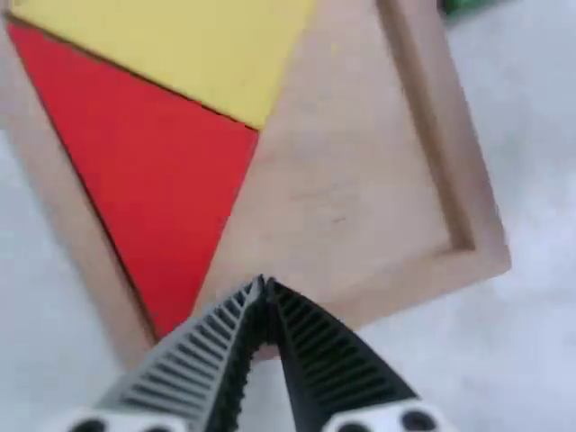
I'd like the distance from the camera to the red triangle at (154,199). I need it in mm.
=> 114 millimetres, roughly.
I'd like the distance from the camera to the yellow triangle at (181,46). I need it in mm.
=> 106 millimetres, roughly.
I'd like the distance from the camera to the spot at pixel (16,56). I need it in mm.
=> 104 millimetres, roughly.
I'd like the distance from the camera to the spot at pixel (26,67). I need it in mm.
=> 105 millimetres, roughly.
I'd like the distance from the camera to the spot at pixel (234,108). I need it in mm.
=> 110 millimetres, roughly.
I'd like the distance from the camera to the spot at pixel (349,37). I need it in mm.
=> 112 millimetres, roughly.
